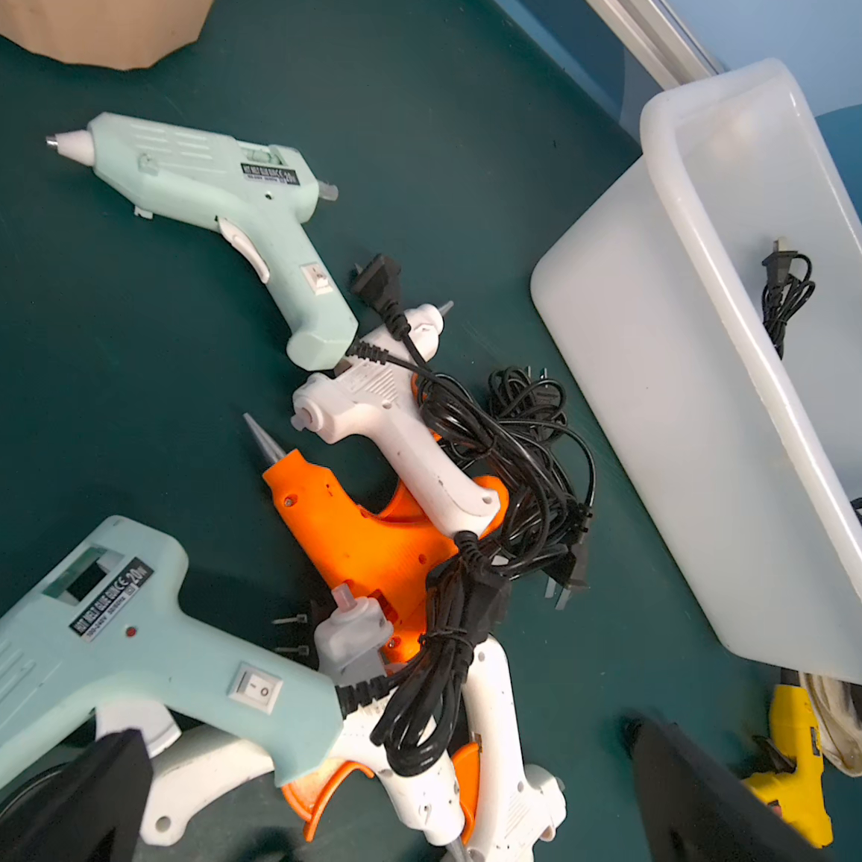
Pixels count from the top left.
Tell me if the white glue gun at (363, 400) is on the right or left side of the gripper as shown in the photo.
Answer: Left.
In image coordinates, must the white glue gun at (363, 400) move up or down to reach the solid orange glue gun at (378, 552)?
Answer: Down.
